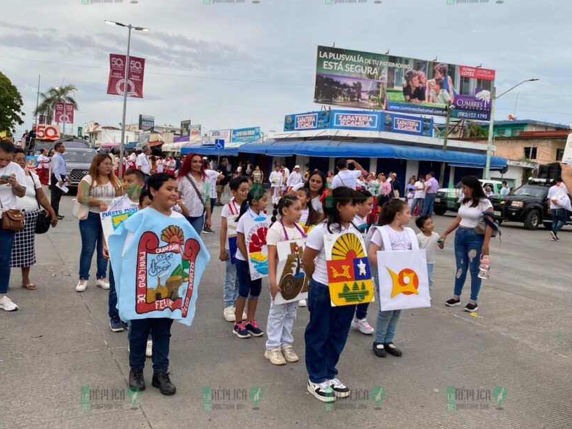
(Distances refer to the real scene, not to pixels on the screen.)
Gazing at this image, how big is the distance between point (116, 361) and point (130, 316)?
1.05m

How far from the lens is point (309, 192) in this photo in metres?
6.17

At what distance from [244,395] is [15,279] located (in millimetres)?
4458

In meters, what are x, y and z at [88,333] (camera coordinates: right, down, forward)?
(-1.93, 1.16, 4.89)

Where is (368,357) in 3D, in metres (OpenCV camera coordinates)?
(0.77, 1.34, 4.65)

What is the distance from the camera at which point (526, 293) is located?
7.37 metres

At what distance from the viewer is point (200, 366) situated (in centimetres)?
424

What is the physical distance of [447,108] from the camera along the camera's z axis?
30.6m

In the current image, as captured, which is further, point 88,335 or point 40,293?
point 40,293

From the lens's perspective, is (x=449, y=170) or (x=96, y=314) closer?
(x=96, y=314)

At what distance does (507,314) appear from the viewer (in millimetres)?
6200

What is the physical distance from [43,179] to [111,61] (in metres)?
5.97

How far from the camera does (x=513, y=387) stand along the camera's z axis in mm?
4098

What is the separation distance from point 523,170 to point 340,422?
36.3m

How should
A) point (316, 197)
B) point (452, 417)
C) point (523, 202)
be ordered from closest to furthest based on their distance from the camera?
point (452, 417) → point (316, 197) → point (523, 202)

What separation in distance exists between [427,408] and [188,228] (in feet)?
7.29

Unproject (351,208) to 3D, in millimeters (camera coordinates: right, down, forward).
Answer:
(480, -43, 3592)

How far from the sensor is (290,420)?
342 centimetres

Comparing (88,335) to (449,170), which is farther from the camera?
(449,170)

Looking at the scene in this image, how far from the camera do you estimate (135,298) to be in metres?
3.45

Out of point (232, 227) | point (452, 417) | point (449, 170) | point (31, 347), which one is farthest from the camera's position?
point (449, 170)

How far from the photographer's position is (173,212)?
12.0 feet

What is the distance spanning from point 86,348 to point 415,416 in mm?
2894
